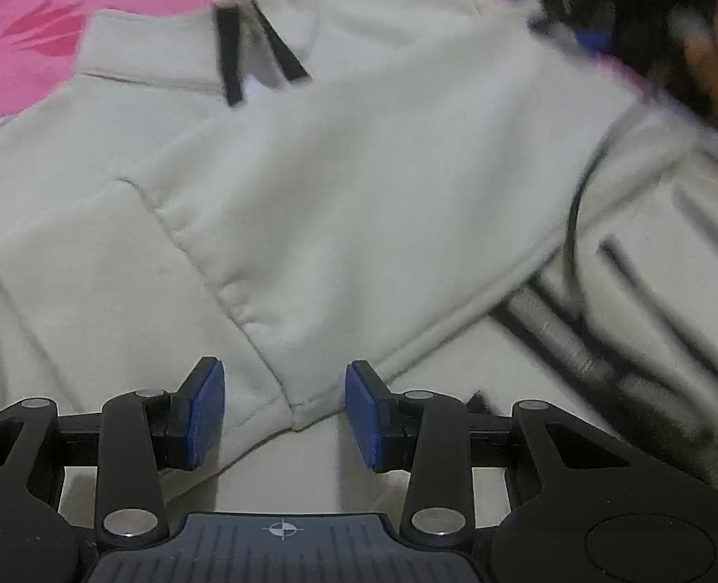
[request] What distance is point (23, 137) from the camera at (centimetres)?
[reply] 20.9 cm
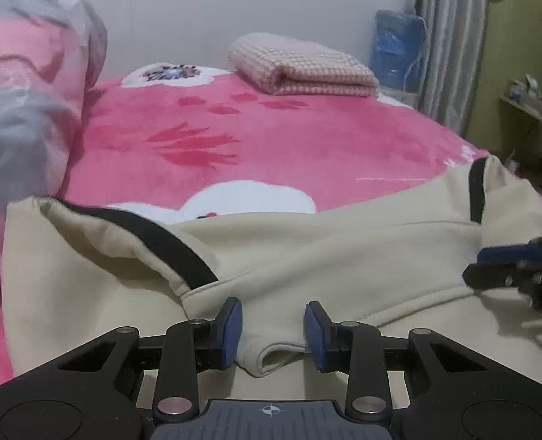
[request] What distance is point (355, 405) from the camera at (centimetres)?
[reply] 5.8 cm
